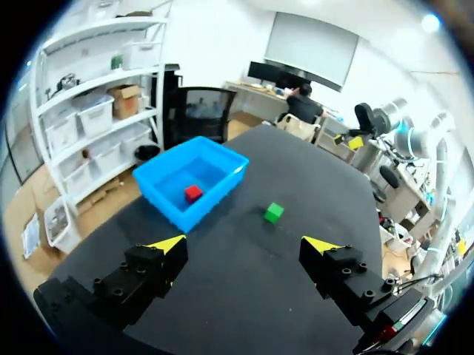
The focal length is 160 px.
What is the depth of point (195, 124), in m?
1.137
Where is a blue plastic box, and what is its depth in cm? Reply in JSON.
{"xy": [159, 197], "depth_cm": 24.5}
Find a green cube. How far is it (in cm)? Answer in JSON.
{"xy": [274, 214], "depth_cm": 33.1}
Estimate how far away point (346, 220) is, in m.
0.404
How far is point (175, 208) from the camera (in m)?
0.238
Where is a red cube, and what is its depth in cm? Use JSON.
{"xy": [193, 193], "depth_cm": 32.1}
